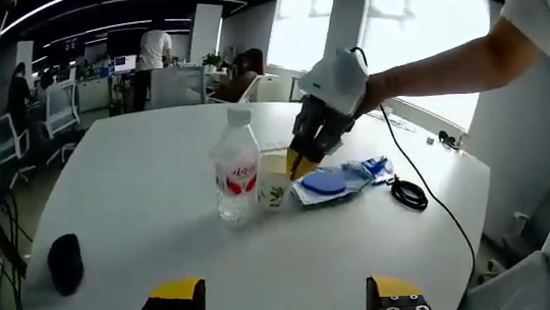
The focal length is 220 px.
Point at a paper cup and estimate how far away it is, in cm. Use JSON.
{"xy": [274, 183], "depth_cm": 33.7}
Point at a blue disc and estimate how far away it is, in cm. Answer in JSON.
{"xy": [324, 183], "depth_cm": 46.5}
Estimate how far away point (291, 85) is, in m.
3.279
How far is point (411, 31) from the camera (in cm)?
179.8
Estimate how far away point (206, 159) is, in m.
0.496
